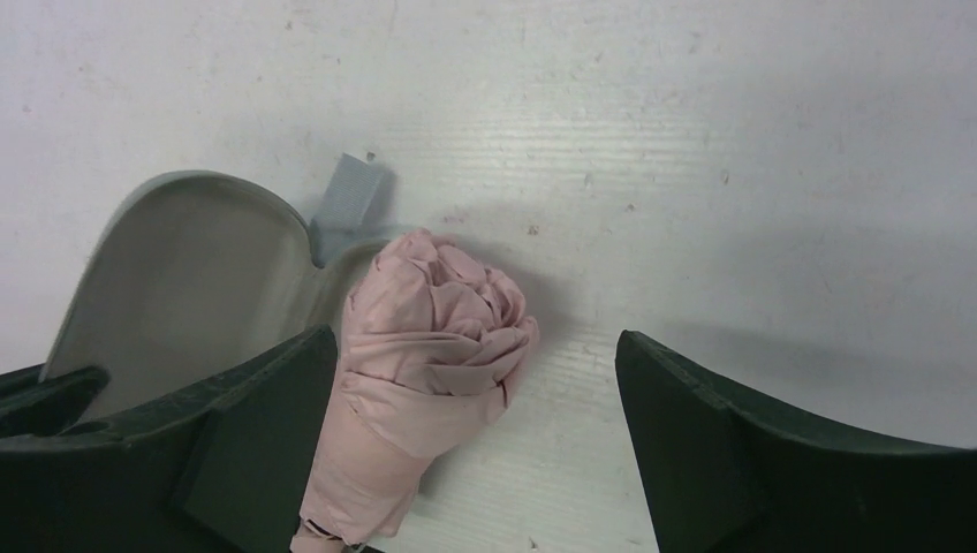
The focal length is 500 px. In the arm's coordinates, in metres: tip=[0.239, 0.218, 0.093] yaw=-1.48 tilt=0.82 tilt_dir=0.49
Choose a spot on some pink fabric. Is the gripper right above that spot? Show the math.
Pink fabric: pixel (439, 327)
Going straight down, the gripper lands at: (524, 308)
Error right in the image ≈ -0.025 m
Error up in the image ≈ -0.005 m
Image right, in the arm's axes = (cos(yaw), sin(yaw)) = (cos(-1.48), sin(-1.48)) = (0.091, -0.996)
Image up, in the arm's axes = (-sin(yaw), cos(yaw)) = (0.996, 0.091)
Move = error right × image right + error up × image up = -0.025 × (0.091, -0.996) + (-0.005) × (0.996, 0.091) = (-0.007, 0.024) m
New position = tip + move = (0.239, 0.218) + (-0.007, 0.024) = (0.232, 0.242) m
Length of the move = √((-0.007)² + 0.024²) = 0.025 m
Lined up (within 0.02 m)? 0.025 ≥ 0.02, so no
